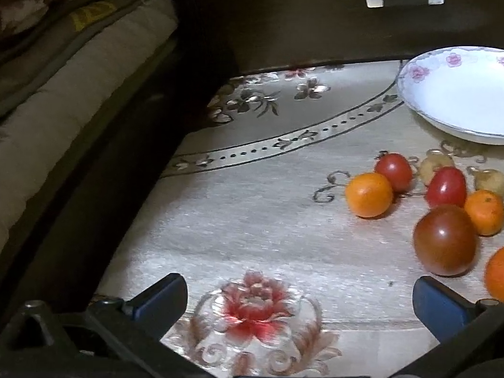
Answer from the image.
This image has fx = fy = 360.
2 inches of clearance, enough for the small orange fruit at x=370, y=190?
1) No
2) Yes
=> 2
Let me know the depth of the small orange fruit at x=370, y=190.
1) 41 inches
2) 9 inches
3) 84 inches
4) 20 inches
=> 2
